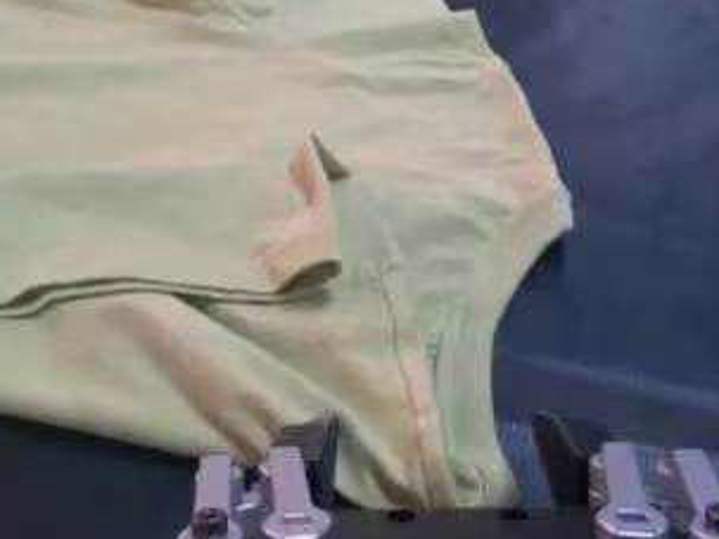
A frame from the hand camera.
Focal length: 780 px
### Given pixel (266, 34) and pixel (487, 115), return the one closer to the camera.
Pixel (487, 115).

### What distance separates pixel (580, 103) from the camera?
Approximately 411 mm.

### Distance of pixel (544, 495) from the lens?
Approximately 258 mm.

### is pixel (480, 461) nearer to camera compared to pixel (511, 110)
(Y/N)
Y.

### Next, the distance between pixel (266, 34) and pixel (511, 110).
Approximately 158 mm.

### Estimate how far from the lens pixel (527, 112) is.
Approximately 391 mm.

